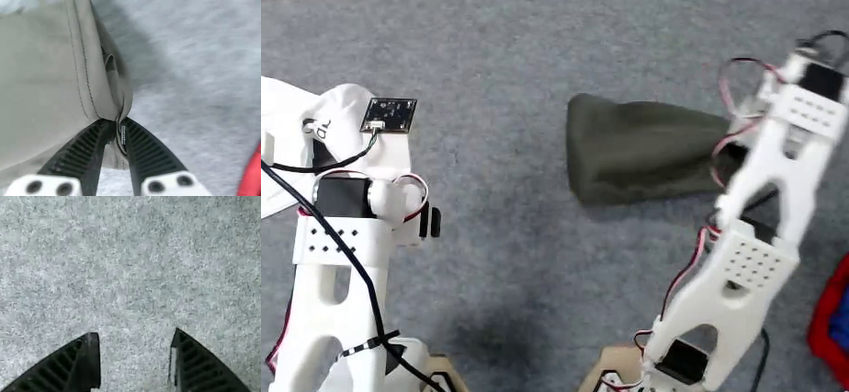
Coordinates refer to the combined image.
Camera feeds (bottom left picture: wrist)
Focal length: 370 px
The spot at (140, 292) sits 22 cm from the camera.
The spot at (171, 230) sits 21 cm from the camera.
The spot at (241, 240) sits 22 cm from the camera.
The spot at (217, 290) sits 22 cm from the camera.
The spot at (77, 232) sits 21 cm from the camera.
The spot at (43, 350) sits 23 cm from the camera.
